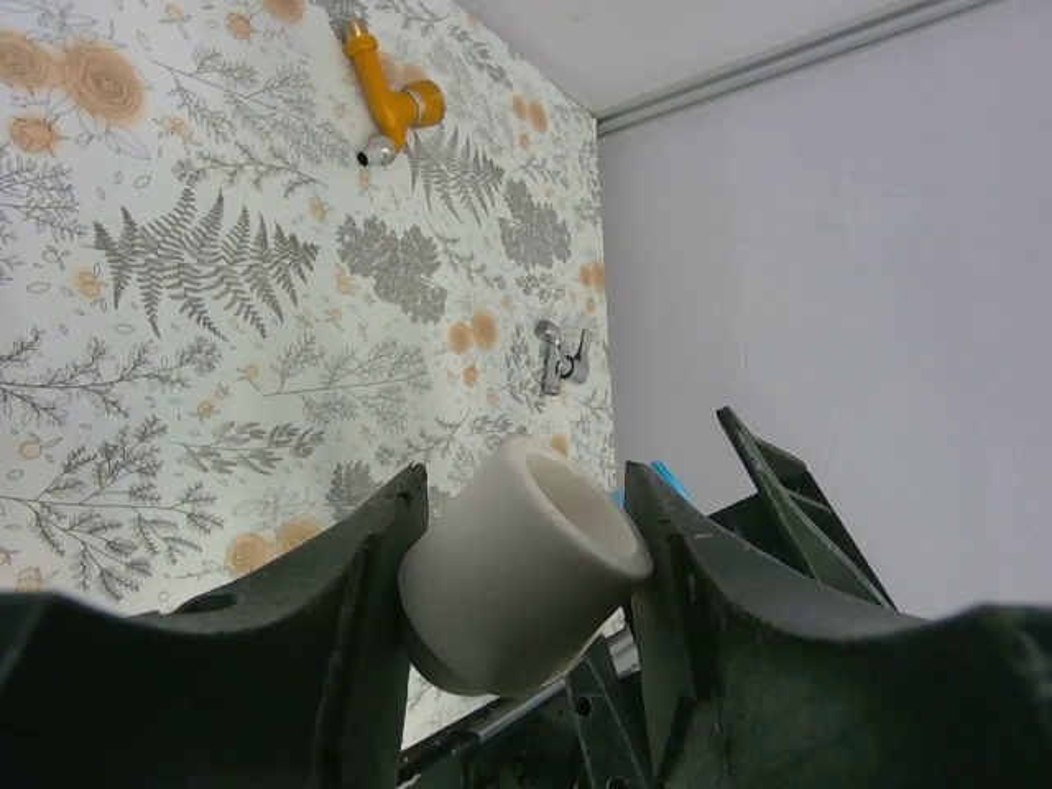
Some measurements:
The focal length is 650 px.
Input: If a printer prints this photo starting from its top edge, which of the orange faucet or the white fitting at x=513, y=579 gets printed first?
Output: The orange faucet
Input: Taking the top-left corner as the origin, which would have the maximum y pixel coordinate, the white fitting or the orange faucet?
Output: The white fitting
